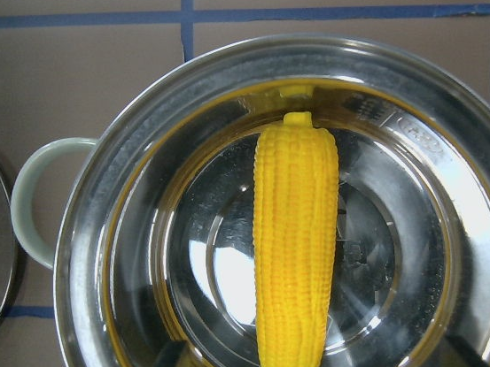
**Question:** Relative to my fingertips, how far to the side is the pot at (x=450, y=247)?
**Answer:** 0.086 metres right

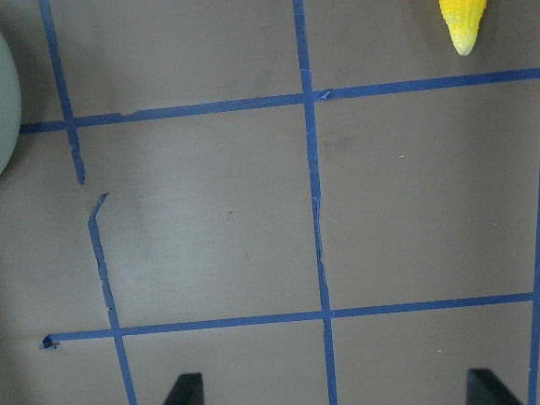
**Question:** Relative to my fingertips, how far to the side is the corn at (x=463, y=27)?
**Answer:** 0.132 metres right

